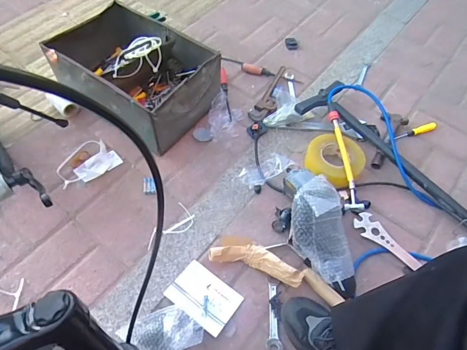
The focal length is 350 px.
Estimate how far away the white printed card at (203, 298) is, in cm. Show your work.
Edge pixels: (177, 277), (230, 319)
Physical size parallel to the image plane ≈ 14.5 cm
Size in the image = sqrt((230 - 177)^2 + (319 - 277)^2) = 68 px
Distance from the camera = focal length * physical size / size in the image = 350 * 14.5 / 68 = 74.6 cm
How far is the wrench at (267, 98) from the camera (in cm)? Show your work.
Edge pixels: (285, 67), (249, 117)
Physical size parallel to the image plane ≈ 18.9 cm
Size in the image = sqrt((285 - 249)^2 + (117 - 67)^2) = 62 px
Distance from the camera = focal length * physical size / size in the image = 350 * 18.9 / 62 = 106.7 cm
